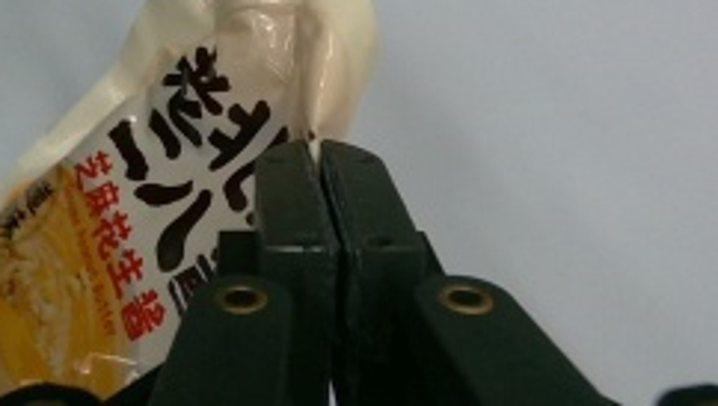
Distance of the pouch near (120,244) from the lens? approximately 11.0 cm
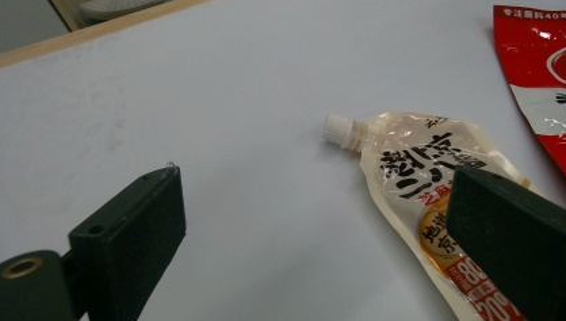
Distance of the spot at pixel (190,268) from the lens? approximately 16.0 cm
